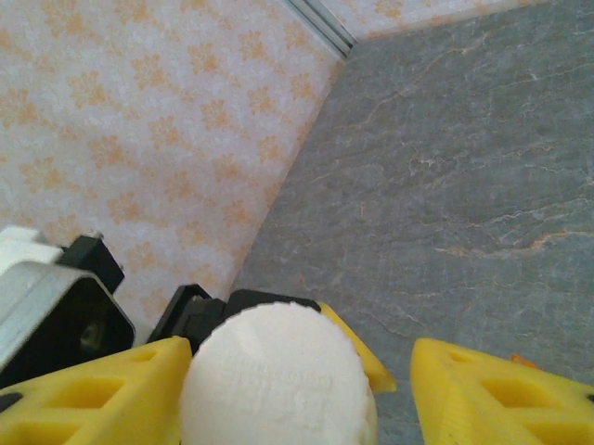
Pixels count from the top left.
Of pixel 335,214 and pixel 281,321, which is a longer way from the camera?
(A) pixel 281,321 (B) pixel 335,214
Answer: B
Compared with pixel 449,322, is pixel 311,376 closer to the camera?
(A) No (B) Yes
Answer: B
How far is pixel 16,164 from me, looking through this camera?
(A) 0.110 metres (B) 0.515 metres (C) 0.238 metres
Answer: B
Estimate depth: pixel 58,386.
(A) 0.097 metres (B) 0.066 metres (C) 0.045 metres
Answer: B
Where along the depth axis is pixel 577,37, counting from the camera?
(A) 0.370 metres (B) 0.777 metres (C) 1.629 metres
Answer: A
